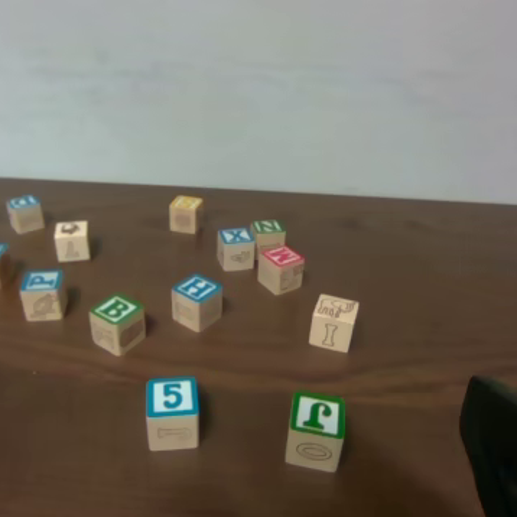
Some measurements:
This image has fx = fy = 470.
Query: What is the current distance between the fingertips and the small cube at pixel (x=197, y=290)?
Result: 272 mm
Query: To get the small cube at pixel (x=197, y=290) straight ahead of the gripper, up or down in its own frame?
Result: Down
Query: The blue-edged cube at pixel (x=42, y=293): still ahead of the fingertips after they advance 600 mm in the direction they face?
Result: No
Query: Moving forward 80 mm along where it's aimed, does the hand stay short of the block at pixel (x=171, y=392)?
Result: Yes
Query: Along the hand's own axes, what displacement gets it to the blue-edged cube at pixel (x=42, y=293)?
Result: 136 mm left, then 107 mm down, then 249 mm forward
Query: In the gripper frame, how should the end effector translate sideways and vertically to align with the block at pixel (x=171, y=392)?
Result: 26 mm left, then 117 mm down
